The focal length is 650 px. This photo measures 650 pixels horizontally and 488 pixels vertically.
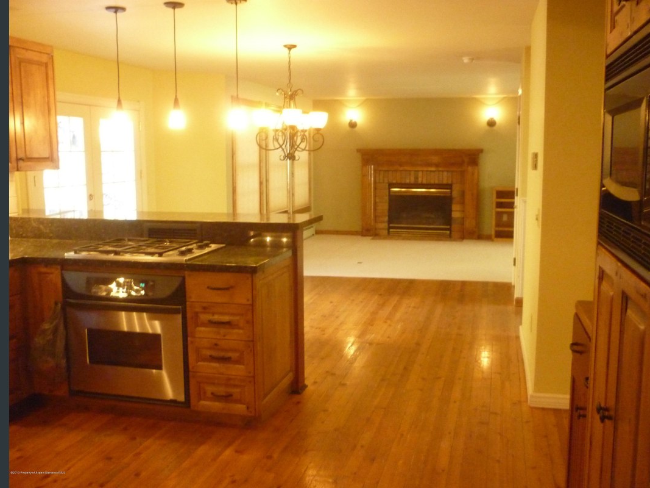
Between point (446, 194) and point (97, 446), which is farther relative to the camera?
point (446, 194)

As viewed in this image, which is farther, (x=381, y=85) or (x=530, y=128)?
(x=381, y=85)

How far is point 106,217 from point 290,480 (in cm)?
216

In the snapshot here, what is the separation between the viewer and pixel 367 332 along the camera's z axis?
5417 millimetres

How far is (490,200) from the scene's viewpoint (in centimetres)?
1094

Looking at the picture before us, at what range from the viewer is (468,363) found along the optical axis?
458cm

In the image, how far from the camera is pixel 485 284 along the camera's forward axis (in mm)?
7316

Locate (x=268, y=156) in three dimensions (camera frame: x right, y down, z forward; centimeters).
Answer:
(-81, -124, 922)

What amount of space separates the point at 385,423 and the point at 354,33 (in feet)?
9.68

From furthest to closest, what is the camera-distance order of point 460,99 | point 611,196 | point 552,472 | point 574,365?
point 460,99, point 552,472, point 574,365, point 611,196

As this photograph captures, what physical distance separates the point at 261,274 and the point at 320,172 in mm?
8304

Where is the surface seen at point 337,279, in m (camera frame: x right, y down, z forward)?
(0.14, 0.41, 7.64)

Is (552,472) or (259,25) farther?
(259,25)

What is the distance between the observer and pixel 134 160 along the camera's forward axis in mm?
7115

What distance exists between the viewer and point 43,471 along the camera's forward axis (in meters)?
3.06

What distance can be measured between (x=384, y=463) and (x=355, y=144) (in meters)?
8.77

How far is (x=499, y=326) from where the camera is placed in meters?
5.57

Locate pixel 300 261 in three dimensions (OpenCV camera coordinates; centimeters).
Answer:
(-15, 11, 398)

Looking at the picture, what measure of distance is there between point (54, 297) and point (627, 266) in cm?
320

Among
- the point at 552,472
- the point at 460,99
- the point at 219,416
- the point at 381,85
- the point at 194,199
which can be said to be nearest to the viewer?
the point at 552,472

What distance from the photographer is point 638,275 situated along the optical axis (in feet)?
3.91

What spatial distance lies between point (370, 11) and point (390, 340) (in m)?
2.48

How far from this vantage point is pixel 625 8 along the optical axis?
135cm
